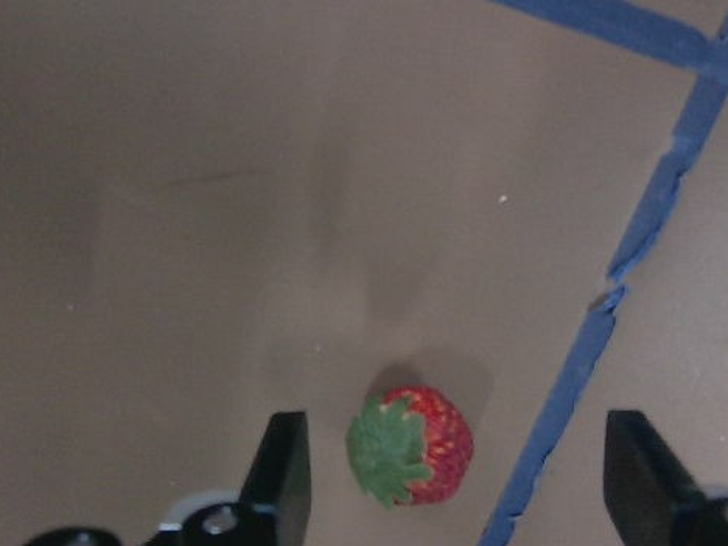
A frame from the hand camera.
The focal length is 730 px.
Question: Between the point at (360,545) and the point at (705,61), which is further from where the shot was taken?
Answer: point at (360,545)

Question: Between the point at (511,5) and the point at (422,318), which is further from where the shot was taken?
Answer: point at (422,318)

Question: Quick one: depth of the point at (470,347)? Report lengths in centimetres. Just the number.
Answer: 20.3

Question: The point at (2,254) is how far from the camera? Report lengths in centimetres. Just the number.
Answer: 18.2

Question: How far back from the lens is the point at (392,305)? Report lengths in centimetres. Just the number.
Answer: 19.6

